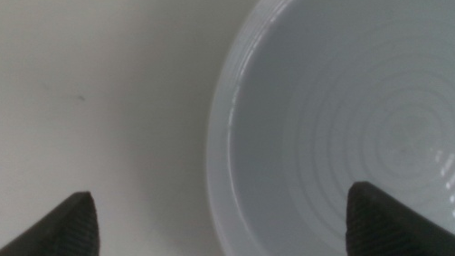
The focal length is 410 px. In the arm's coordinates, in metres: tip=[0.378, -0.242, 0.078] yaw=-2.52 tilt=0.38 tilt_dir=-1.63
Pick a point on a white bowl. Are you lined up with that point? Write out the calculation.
White bowl: pixel (357, 99)
Spot straight below the gripper: (193, 184)
Gap right in the image ≈ 0.071 m
Gap up in the image ≈ 0.032 m
Image right, in the arm's axes = (cos(yaw), sin(yaw)) = (cos(-2.52), sin(-2.52)) = (-0.813, -0.582)
Image up, in the arm's axes = (-sin(yaw), cos(yaw)) = (0.582, -0.813)
Move = gap right × image right + gap up × image up = 0.071 × (-0.813, -0.582) + 0.032 × (0.582, -0.813) = (-0.039, -0.067) m
New position = tip + move = (0.378, -0.242) + (-0.039, -0.067) = (0.339, -0.309) m
Length of the move = √((-0.039)² + (-0.067)²) = 0.078 m
Lined up (within 0.02 m)? 0.078 ≥ 0.02, so no
